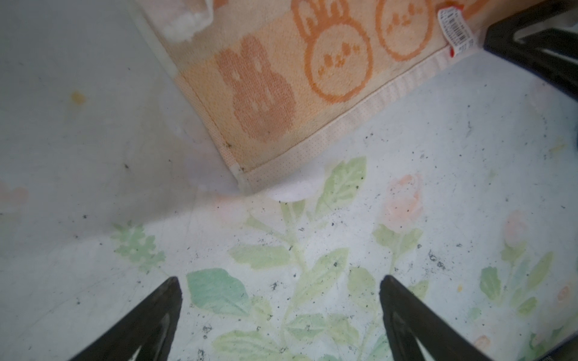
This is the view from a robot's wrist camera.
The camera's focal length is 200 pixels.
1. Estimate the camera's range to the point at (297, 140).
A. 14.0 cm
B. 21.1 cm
A. 14.0 cm
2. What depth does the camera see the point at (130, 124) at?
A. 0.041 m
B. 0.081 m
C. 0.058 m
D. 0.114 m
D. 0.114 m
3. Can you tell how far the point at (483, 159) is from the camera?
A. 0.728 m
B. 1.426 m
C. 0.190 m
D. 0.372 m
C. 0.190 m
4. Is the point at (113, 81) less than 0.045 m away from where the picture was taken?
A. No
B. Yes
A. No
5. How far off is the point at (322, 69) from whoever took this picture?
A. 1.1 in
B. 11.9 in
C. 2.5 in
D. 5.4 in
D. 5.4 in
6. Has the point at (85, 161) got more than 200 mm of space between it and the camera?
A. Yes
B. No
B. No
